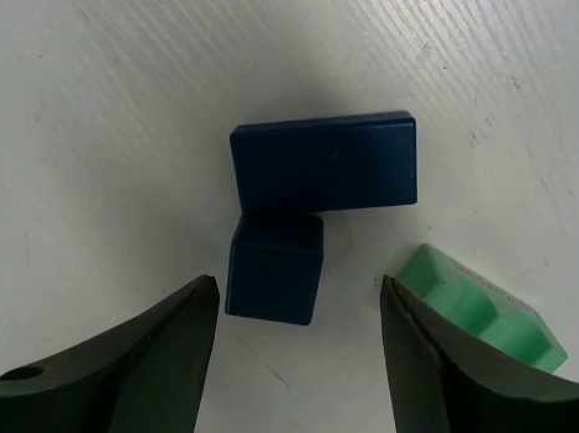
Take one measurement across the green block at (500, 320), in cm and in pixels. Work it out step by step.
Physical size ≈ 6.6 cm
Opposite edges: (406, 262), (565, 360)
Apparent size = √((565 - 406)² + (360 - 262)²) = 187 px
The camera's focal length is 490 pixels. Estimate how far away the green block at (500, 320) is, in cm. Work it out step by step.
Depth = focal length · physical size / apparent size = 490 · 6.6 / 187 = 17.3 cm
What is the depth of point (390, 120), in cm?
15.3
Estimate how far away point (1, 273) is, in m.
0.192
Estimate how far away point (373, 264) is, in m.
0.189
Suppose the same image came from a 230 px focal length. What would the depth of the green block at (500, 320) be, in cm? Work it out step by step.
Depth = focal length · physical size / apparent size = 230 · 6.6 / 187 = 8.1 cm
